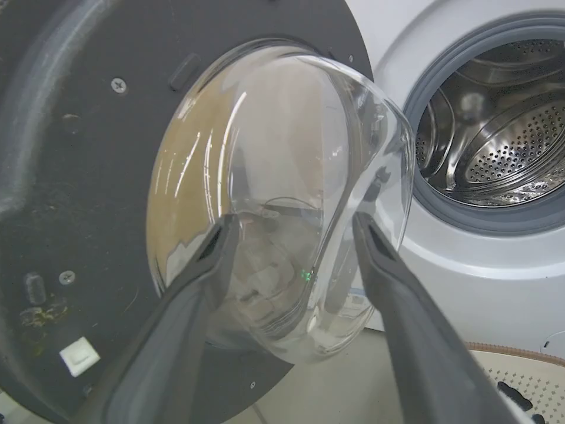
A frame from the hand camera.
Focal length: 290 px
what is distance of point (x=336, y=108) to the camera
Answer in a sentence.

That's 23.0 cm.

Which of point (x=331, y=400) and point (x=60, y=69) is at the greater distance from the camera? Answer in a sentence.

Point (x=331, y=400) sits farther back.

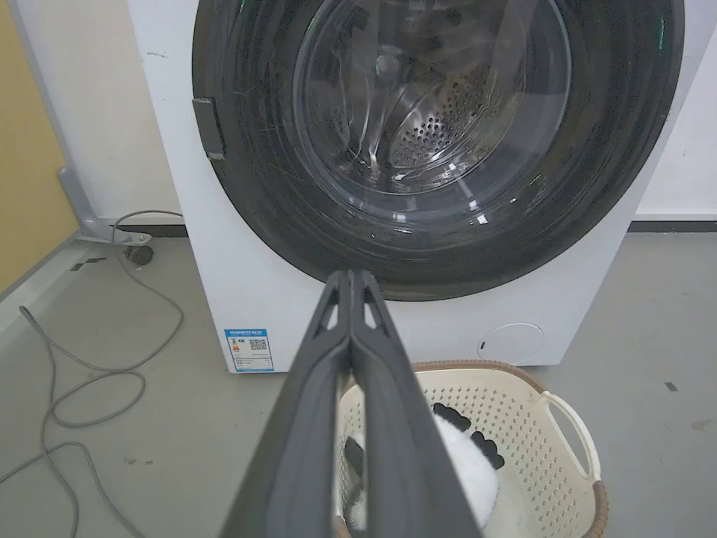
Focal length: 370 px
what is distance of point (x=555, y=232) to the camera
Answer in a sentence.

That's 47.1 cm.

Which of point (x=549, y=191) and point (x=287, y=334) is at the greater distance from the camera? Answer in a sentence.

Point (x=287, y=334) sits farther back.

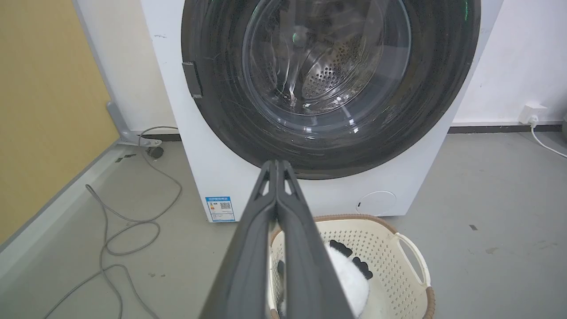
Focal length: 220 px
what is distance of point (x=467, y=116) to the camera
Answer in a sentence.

That's 107.3 cm.

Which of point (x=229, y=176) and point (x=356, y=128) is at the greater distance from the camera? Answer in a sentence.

Point (x=229, y=176) sits farther back.

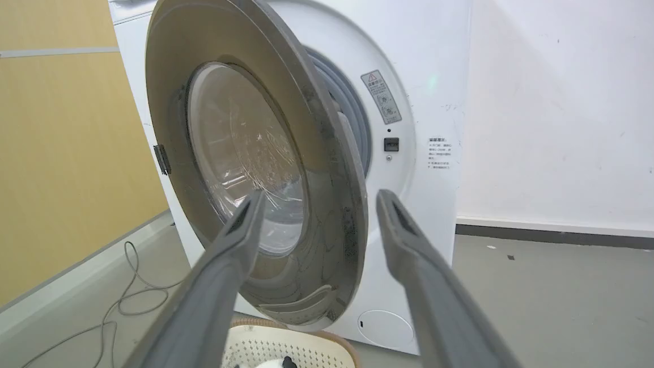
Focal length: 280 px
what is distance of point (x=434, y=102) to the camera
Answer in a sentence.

That's 38.2 cm.

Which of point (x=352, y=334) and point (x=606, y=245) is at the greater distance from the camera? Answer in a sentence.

Point (x=606, y=245) sits farther back.

